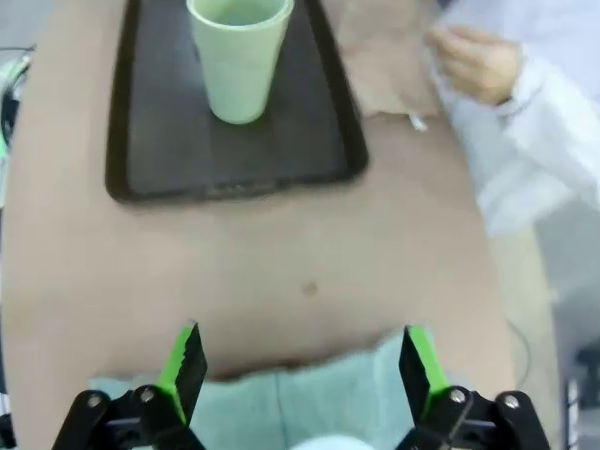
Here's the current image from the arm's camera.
Taking depth into account, the green mat located at (345,396) and the point at (55,117) are 46.6 centimetres apart.
How much farther the point at (55,117) is than the green mat located at (345,396) from the camera: 5.5 centimetres.
A string stretched from the point at (107,302) to the point at (329,27) would measure 43.2 centimetres.
Looking through the camera, the point at (329,27) is about 44.0 centimetres away.
The distance from the camera to the point at (328,85) is 43.1 centimetres.
